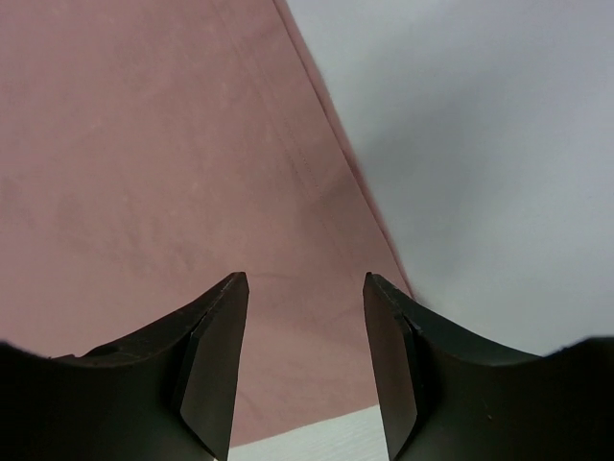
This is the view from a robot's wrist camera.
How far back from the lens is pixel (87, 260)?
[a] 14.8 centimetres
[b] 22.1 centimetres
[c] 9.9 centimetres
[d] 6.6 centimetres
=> [b] 22.1 centimetres
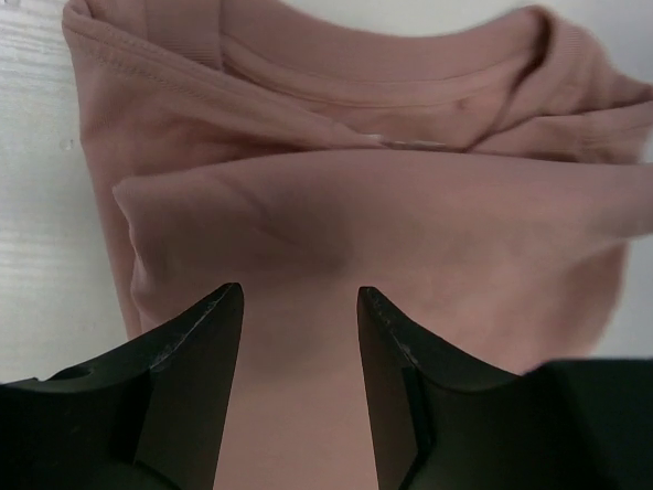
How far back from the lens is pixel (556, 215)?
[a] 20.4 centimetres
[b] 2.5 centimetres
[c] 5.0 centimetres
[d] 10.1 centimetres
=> [a] 20.4 centimetres
